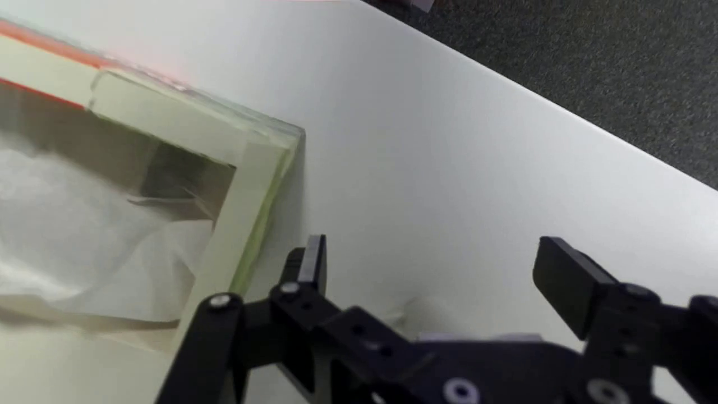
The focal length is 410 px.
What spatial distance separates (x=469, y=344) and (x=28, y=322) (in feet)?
0.780

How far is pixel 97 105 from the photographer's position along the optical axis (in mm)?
184

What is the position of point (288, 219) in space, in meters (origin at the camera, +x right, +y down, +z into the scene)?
(-0.060, 0.013, 0.342)

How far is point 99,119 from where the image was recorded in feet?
0.774

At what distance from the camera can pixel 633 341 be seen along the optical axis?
0.087 metres

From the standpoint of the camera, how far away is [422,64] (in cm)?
31.8

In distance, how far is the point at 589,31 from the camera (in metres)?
1.283

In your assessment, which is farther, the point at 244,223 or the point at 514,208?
the point at 514,208

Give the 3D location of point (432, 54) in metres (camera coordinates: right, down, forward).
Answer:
(0.055, -0.115, 0.317)

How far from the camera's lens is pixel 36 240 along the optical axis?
0.221m

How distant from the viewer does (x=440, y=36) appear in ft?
4.054

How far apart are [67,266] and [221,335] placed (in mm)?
180

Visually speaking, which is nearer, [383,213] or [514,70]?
[383,213]

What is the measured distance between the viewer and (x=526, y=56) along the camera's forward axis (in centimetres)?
128.1

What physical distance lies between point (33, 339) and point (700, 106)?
1797 mm

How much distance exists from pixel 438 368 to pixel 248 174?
0.142 meters

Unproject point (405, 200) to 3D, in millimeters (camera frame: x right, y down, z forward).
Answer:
(38, -3, 344)

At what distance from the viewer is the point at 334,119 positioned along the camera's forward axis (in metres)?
0.325

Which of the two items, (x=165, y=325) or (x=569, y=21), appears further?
(x=569, y=21)

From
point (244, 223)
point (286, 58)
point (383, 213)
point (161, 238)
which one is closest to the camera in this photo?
point (244, 223)

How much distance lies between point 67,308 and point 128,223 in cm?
5.2

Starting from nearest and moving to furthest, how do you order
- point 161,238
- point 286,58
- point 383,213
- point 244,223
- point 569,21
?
point 244,223, point 161,238, point 286,58, point 383,213, point 569,21

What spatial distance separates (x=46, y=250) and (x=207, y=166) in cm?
9.5
